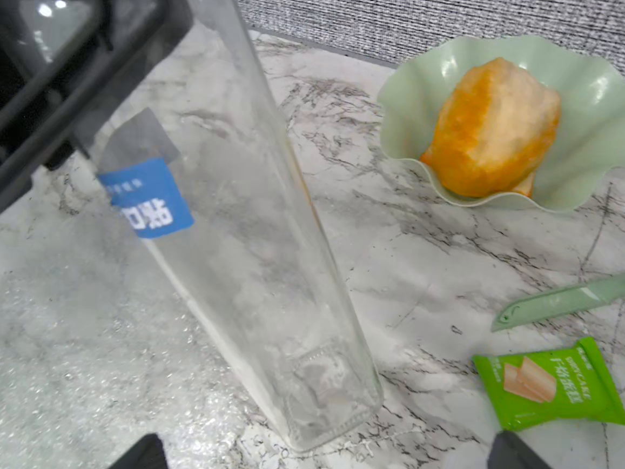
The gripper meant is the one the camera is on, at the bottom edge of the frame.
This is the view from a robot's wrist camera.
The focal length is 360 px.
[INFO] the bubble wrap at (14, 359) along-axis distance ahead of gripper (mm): 194
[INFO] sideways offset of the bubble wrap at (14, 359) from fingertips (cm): 29 to the left
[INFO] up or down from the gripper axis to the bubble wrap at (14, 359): down
